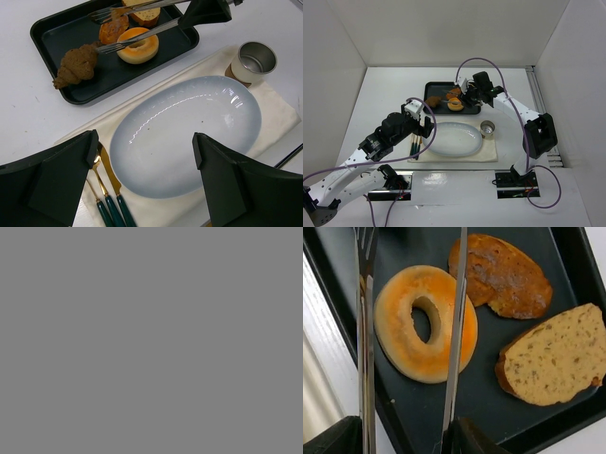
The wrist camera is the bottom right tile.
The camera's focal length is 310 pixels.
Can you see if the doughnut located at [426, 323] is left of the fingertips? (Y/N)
N

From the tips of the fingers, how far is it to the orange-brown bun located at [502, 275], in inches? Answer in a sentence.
The Euclidean distance from the gripper fingertips to the orange-brown bun located at [502, 275] is 7.1 inches.

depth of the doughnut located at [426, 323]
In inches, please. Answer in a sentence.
The doughnut located at [426, 323] appears at a camera distance of 11.0 inches.

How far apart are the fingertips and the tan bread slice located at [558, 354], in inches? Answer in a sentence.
The gap from the gripper tips to the tan bread slice located at [558, 354] is around 7.8 inches.

